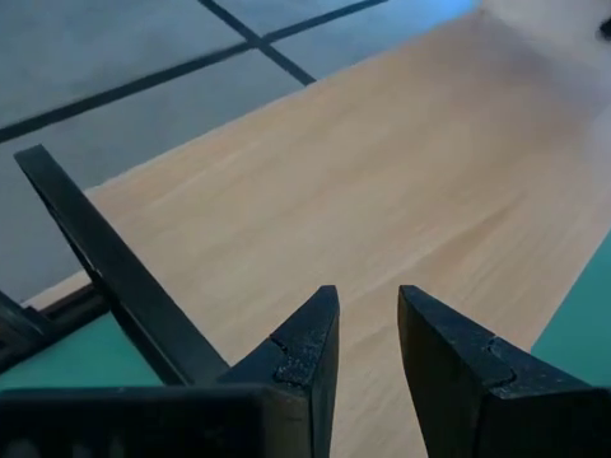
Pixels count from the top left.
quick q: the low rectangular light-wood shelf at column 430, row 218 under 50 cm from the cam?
Yes.
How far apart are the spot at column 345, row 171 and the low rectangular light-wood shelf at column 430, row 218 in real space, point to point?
Around 6 cm.
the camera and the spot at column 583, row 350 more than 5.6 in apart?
Yes.
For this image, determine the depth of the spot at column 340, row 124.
Around 26 cm.
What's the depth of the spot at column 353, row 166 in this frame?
Around 24 cm.
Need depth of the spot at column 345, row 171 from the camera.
Around 24 cm.
